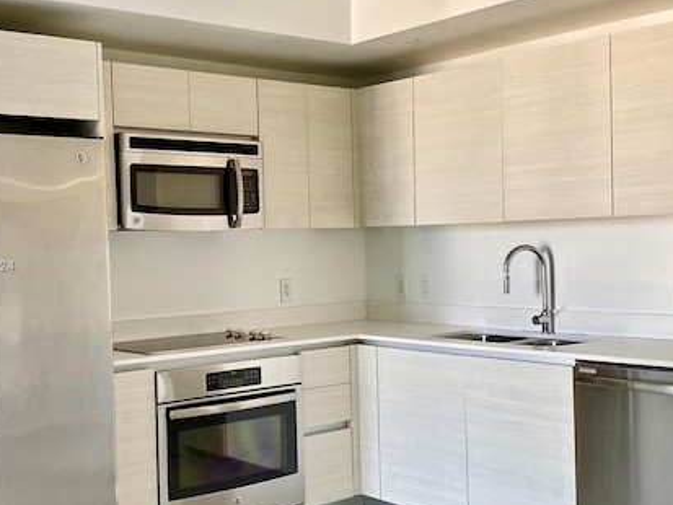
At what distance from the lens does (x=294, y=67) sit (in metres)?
4.81

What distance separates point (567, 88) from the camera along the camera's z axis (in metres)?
3.78

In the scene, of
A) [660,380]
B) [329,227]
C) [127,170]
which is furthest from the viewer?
[329,227]

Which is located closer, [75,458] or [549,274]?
[75,458]

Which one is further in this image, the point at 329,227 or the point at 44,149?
the point at 329,227

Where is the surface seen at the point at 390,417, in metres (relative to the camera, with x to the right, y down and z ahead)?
(0.25, 0.77, 4.22)

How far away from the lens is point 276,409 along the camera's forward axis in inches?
161

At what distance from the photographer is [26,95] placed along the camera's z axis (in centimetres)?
335

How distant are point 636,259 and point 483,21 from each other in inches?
48.0

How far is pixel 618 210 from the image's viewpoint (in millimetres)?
3636

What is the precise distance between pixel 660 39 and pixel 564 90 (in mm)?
455

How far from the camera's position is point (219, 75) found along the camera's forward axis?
4212mm

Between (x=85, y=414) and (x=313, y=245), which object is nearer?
(x=85, y=414)

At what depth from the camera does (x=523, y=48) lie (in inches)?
171

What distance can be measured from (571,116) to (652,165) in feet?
1.40

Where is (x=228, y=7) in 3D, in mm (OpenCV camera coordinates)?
(-455, -1037, 3865)

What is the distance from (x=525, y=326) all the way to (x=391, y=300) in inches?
36.5

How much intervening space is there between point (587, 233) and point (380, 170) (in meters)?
1.10

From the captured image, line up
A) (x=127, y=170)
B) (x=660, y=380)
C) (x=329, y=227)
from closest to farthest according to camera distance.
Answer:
(x=660, y=380) < (x=127, y=170) < (x=329, y=227)

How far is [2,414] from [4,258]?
0.56 metres

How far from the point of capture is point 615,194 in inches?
143

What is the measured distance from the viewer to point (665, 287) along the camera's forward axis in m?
3.82

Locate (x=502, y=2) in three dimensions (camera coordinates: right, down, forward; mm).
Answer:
(661, -995, 3646)
